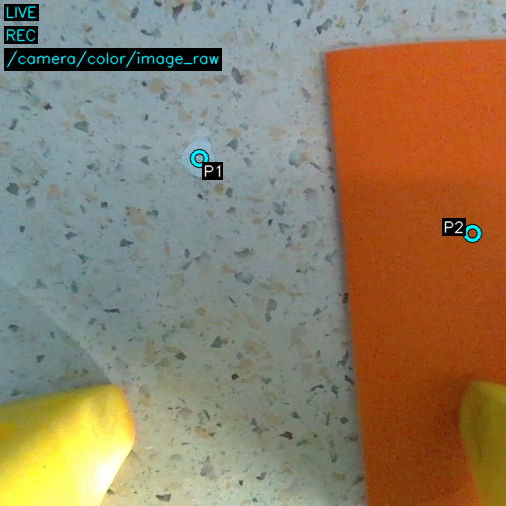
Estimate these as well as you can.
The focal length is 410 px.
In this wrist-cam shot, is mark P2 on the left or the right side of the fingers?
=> Right.
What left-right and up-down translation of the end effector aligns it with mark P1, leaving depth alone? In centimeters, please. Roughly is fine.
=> 2 centimeters to the left / 5 centimeters up.
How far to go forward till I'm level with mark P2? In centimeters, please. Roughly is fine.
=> 2 centimeters.
